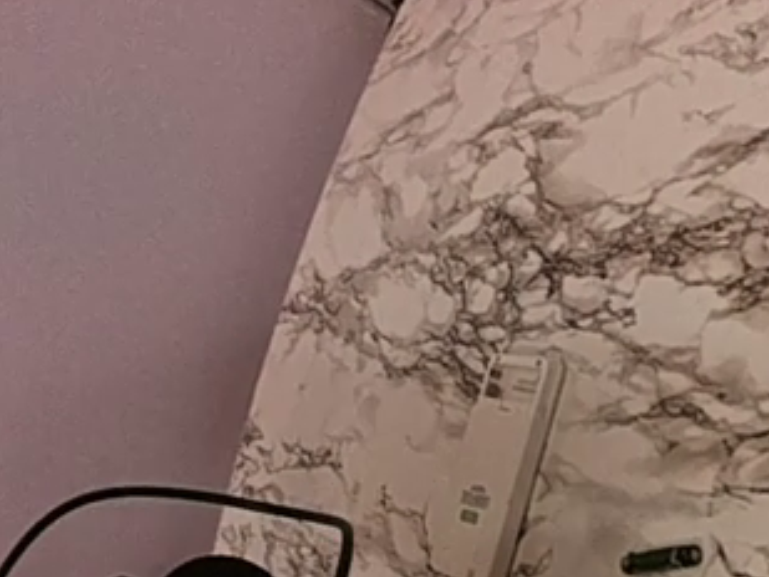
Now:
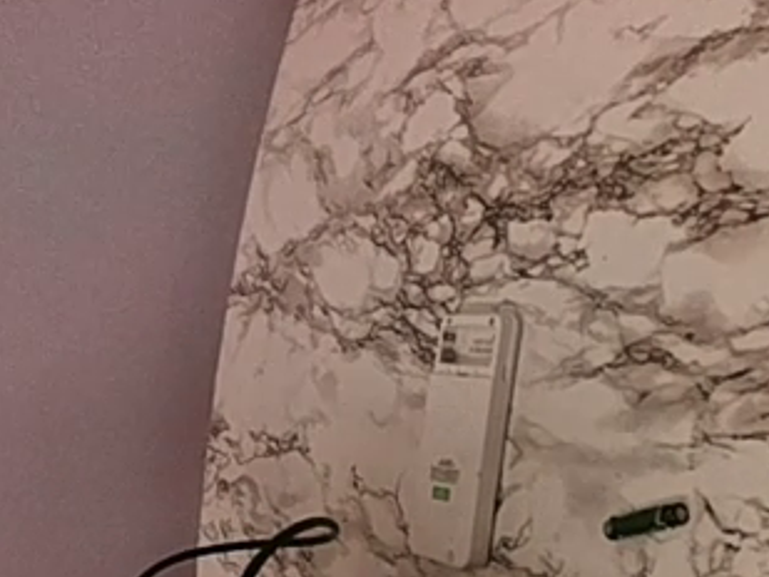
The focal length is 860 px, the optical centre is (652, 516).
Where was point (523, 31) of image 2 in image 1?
[599, 102]
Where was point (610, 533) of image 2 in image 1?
[627, 567]
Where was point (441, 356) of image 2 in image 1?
[485, 391]
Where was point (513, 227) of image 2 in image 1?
[568, 281]
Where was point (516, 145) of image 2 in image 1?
[580, 206]
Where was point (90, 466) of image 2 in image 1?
[121, 453]
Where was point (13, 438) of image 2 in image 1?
[52, 412]
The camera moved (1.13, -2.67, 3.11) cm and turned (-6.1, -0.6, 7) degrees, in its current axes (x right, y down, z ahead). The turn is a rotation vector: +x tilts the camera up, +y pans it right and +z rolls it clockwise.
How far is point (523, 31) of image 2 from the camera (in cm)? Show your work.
In image 1: (599, 102)
Lens distortion: too large to triangulate
Depth: about 45.9 cm
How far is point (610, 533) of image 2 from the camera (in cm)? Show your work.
In image 1: (627, 567)
Lens distortion: small
Without the rotation = (627, 567) rotated by (6.1, 0.6, -7) degrees = (637, 478)
Disparity in y = 478 - 533 = -55 px
Pixels from centre = 478 - 516 = -38 px
Depth = (focal length * move down - pixels from centre * move ahead) / disparity = (860 * (-2.67) - (-38) * 3.11) / (-55) = (-2296.2 - (-118.18)) / (-55) = -2178.02 / (-55) = 39.6 cm
